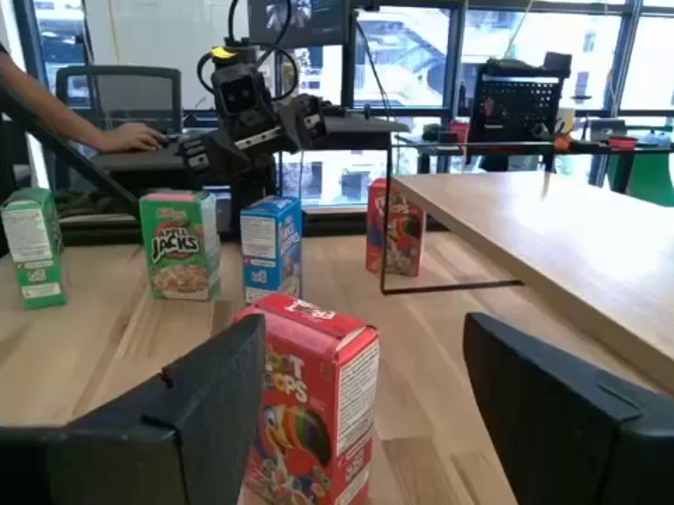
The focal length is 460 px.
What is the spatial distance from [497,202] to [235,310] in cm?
30.2

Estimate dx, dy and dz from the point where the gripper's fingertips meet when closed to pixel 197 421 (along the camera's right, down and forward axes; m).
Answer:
(-0.029, 0.006, -0.044)

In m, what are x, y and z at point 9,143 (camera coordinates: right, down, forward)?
(-0.476, -0.158, 0.645)

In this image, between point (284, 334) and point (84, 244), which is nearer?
point (284, 334)

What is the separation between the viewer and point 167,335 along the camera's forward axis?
460 mm

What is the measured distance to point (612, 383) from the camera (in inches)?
2.74

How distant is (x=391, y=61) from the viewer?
347.4 cm

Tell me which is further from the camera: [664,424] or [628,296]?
[628,296]

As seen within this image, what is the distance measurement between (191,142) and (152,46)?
9.626 feet

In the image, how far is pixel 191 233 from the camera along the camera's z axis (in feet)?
1.67

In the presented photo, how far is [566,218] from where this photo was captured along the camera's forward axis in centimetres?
36.1

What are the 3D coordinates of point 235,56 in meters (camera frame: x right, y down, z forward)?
(-0.120, -0.230, 0.531)

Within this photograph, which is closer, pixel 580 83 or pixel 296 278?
pixel 296 278

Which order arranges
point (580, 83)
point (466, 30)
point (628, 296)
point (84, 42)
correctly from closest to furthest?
point (628, 296) → point (84, 42) → point (466, 30) → point (580, 83)

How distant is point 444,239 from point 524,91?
6.263 feet

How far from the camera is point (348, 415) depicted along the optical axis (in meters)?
0.24

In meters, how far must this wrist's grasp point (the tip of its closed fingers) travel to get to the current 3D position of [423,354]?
0.35

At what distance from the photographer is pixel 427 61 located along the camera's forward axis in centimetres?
350.3

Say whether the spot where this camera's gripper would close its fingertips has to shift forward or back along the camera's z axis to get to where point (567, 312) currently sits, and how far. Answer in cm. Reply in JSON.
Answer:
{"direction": "forward", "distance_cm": 12.2}

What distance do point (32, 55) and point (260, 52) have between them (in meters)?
3.18

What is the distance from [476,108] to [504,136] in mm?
215

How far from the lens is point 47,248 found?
48.7 centimetres

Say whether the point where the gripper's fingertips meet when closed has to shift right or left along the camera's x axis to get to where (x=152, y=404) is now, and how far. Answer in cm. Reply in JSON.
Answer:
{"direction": "left", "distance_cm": 3.4}

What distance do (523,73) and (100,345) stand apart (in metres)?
2.42

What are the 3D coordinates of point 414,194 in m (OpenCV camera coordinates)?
(0.075, -0.056, 0.442)

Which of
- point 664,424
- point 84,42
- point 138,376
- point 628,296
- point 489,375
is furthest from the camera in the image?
point 84,42

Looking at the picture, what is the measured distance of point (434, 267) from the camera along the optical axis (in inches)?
25.71
